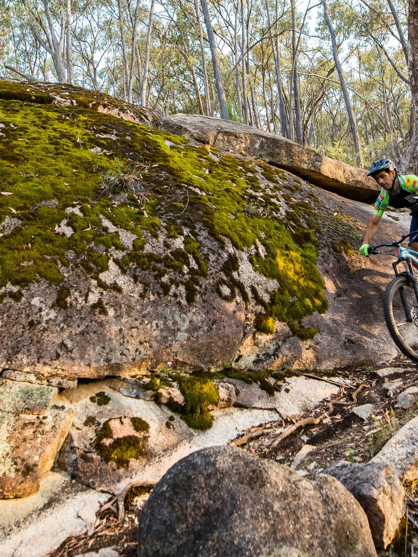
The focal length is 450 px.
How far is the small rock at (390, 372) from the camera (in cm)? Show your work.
Endpoints: (372, 371), (408, 371)
Actual size: about 36.6 cm
Apparent size = 408 - 372 = 36 px
Distance from the camera = focal length * actual size / apparent size = 450 * 36.6 / 36 = 457.5 cm
